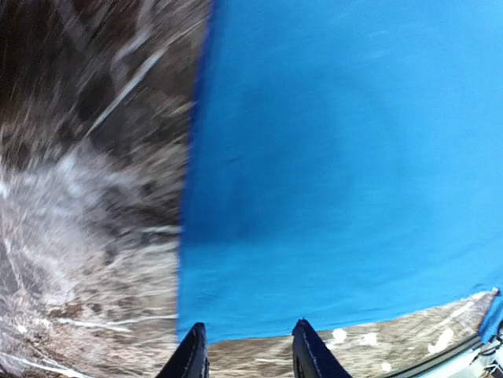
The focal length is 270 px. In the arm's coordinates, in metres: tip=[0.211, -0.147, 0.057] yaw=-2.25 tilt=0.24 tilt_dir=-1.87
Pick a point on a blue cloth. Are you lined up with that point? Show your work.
Blue cloth: pixel (338, 157)
Where the gripper would land: (231, 271)
Gap right in the image ~ 0.051 m
Gap up in the image ~ 0.056 m
Image right, in the arm's axes = (cos(yaw), sin(yaw)) = (cos(-2.25), sin(-2.25)) = (-0.628, -0.778)
Image up, in the arm's axes = (-sin(yaw), cos(yaw)) = (0.778, -0.628)
Move = gap right * image right + gap up * image up = 0.051 * (-0.628, -0.778) + 0.056 * (0.778, -0.628) = (0.012, -0.075) m
Goal = tip + move = (0.211, -0.147) + (0.012, -0.075) = (0.223, -0.222) m
Distance to move = sqrt(0.012**2 + (-0.075)**2) = 0.076 m
Lined up (within 0.02 m)? 0.076 >= 0.02, so no
